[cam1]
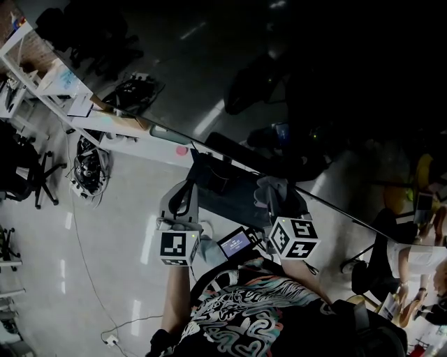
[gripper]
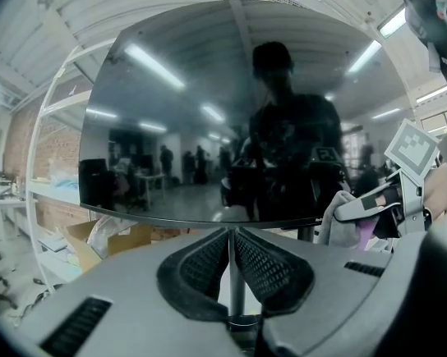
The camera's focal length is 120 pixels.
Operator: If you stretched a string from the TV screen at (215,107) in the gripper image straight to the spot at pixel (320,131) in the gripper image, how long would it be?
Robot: 18.8 centimeters or so.
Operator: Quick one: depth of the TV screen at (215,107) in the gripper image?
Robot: Roughly 19.1 centimeters from the viewpoint.
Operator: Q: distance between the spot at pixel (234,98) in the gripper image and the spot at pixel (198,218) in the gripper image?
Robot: Best guess: 22.3 centimeters.
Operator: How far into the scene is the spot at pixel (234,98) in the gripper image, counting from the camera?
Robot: About 18.4 centimeters.
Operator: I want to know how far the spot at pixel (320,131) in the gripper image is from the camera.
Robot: It's about 16.8 centimeters away.
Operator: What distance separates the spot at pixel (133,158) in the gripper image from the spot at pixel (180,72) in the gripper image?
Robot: ~19.9 centimeters
